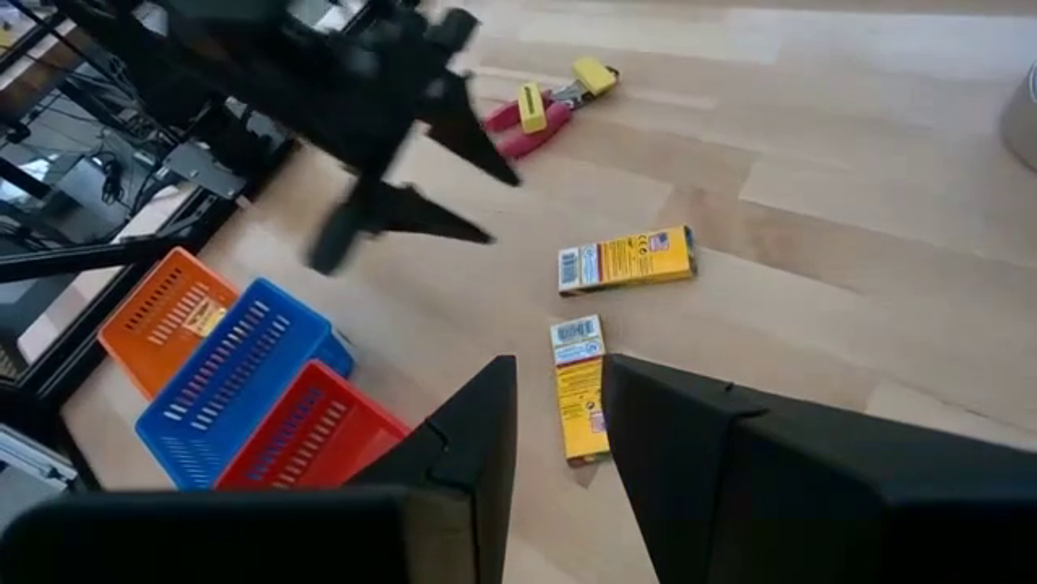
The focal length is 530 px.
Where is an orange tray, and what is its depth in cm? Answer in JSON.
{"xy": [170, 310], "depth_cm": 52.7}
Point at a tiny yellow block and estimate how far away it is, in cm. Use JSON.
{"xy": [530, 99], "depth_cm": 48.5}
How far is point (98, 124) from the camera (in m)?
2.599
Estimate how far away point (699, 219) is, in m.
0.391
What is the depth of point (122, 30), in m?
0.480
